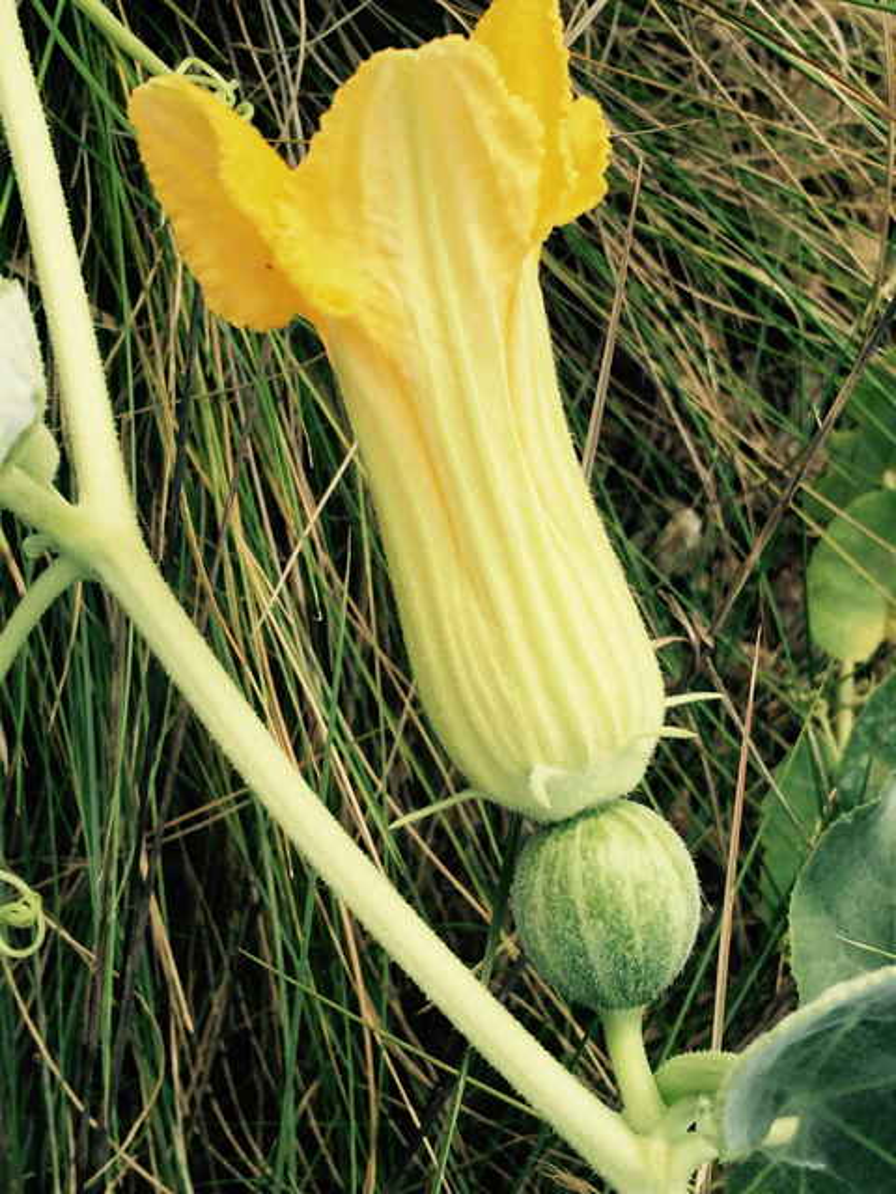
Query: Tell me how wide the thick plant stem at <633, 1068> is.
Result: Around 0.004m
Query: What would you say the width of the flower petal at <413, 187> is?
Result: Around 0.029m
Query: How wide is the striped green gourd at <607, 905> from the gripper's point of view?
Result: Around 0.023m
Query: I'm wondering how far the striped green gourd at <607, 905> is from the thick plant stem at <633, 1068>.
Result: Around 0.022m
